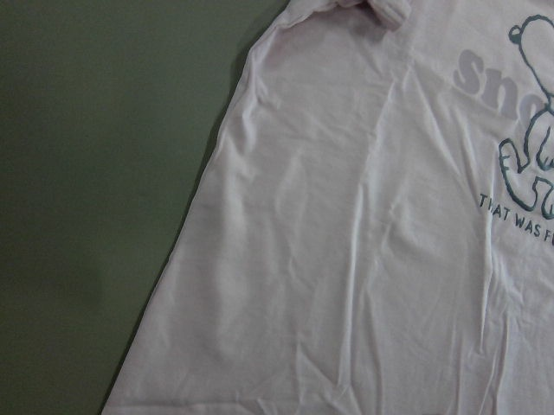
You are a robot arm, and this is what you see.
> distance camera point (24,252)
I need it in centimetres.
19.4 cm
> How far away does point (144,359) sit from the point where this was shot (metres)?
0.211 m
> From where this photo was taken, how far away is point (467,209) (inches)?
11.3 in
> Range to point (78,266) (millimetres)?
202 mm
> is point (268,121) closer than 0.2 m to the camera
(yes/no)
no
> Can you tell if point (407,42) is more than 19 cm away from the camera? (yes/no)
yes
